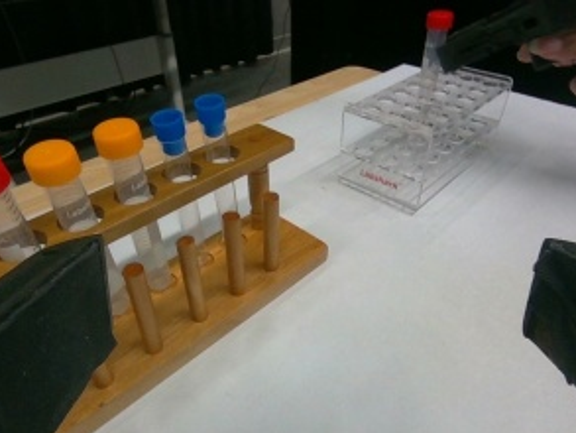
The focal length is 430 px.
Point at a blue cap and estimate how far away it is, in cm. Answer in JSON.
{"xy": [168, 119], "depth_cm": 22.2}
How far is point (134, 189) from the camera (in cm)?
21.5
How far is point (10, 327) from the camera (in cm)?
6.1
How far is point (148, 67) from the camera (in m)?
1.736
